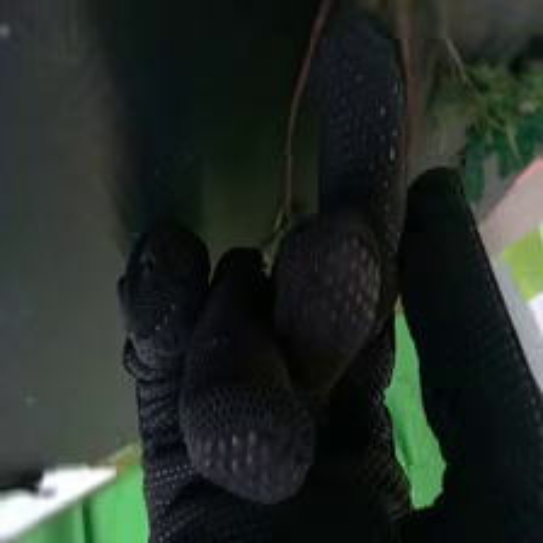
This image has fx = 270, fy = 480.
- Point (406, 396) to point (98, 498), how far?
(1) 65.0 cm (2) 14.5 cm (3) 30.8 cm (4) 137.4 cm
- (4)
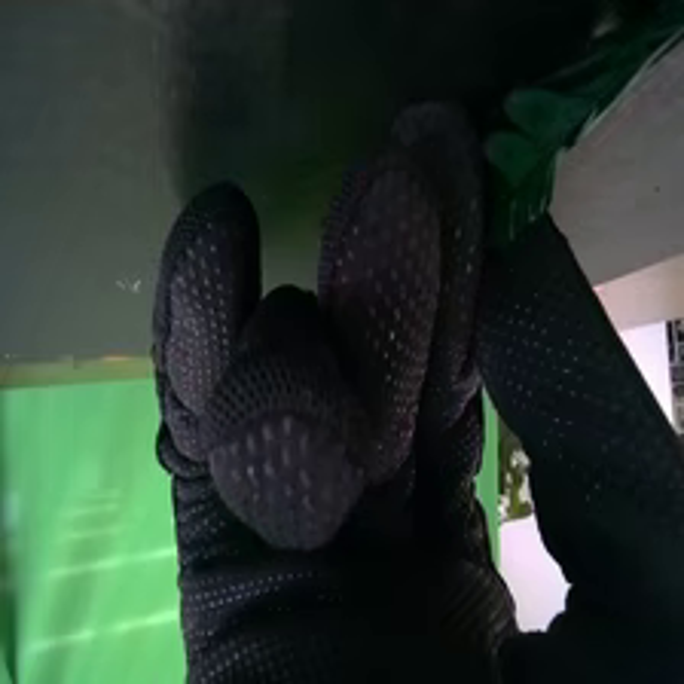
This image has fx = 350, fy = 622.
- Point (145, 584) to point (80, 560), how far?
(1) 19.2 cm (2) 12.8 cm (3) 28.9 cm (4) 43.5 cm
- (1)
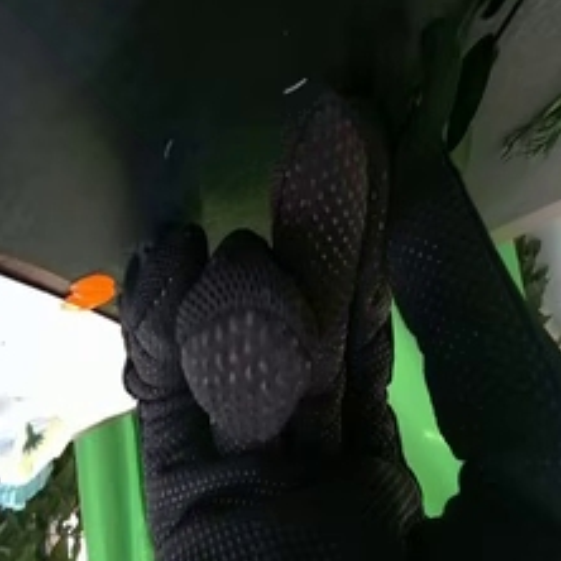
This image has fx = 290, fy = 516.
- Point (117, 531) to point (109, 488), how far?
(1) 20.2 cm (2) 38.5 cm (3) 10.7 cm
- (3)
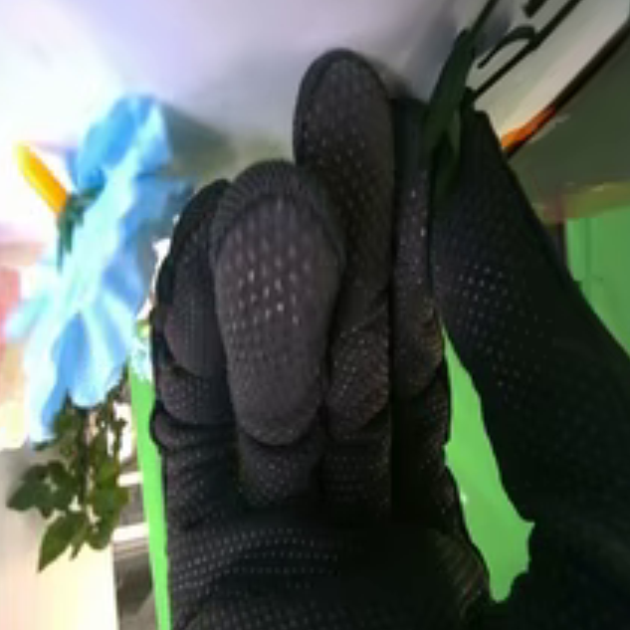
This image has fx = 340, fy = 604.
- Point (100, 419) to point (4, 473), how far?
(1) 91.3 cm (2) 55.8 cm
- (2)
